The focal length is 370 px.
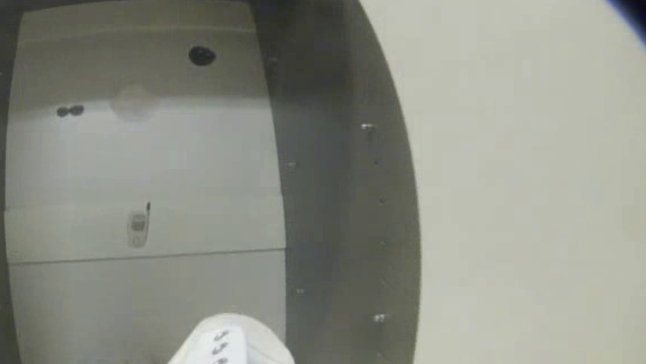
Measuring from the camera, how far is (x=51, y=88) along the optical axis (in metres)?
0.368

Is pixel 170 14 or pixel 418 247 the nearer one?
pixel 418 247

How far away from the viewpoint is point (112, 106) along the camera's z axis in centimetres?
39.9

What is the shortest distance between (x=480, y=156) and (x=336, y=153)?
0.165 meters

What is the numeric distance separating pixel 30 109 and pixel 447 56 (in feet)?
1.462

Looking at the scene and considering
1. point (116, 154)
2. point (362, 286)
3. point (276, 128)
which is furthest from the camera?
point (276, 128)

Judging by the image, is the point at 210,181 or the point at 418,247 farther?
the point at 210,181

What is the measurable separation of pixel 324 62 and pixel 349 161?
0.378ft

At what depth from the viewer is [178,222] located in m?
0.398

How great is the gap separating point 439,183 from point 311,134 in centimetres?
19.3

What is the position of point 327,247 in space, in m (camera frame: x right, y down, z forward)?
(0.006, 0.070, 0.351)

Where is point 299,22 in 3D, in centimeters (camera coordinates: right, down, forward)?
(-0.7, -20.8, 38.9)

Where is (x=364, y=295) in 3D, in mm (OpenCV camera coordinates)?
(37, 100, 287)

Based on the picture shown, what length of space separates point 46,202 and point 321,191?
304 mm

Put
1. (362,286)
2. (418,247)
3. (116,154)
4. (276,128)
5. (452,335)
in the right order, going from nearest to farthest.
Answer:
1. (452,335)
2. (418,247)
3. (362,286)
4. (116,154)
5. (276,128)

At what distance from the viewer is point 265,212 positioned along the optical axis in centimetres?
44.7

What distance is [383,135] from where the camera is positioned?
274 millimetres

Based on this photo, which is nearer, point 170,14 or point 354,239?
point 354,239

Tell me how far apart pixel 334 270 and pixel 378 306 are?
0.076 meters

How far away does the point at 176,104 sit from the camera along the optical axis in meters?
0.436

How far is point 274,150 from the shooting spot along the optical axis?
476mm

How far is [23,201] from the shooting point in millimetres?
320

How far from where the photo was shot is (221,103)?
46.3 centimetres
